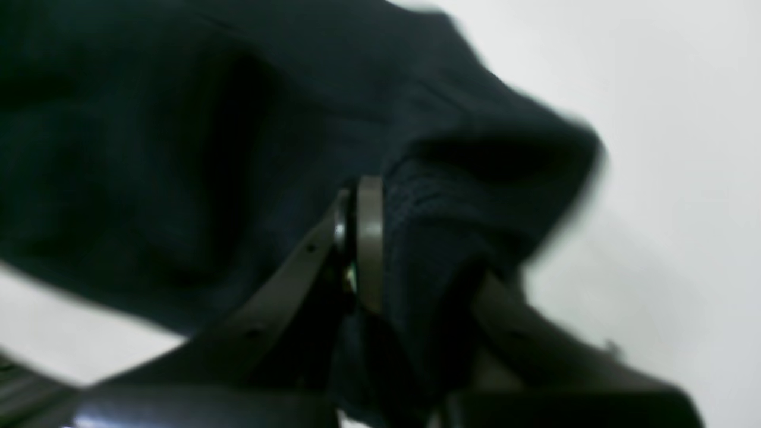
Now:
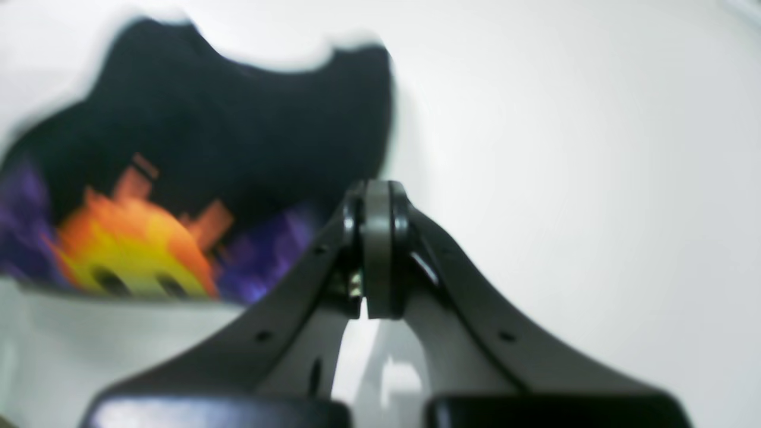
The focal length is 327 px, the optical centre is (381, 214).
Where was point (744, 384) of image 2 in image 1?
[633, 248]
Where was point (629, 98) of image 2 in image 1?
out of view
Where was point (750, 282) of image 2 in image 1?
[681, 127]
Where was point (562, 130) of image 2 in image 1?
out of view
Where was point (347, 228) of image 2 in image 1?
on the gripper
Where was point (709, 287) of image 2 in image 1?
[620, 137]
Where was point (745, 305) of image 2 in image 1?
[665, 157]
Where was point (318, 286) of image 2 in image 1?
on the gripper
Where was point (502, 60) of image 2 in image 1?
out of view
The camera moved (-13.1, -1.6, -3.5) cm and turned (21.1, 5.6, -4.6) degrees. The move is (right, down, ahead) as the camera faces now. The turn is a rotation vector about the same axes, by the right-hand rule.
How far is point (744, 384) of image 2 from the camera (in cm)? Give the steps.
Match in image 1: (633, 248)
Lens distortion: too large to triangulate
Depth by eye ≈ 23.5 cm
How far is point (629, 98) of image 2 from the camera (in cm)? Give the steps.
Match in image 1: out of view, so can't triangulate
Depth by eye ≈ 31.4 cm
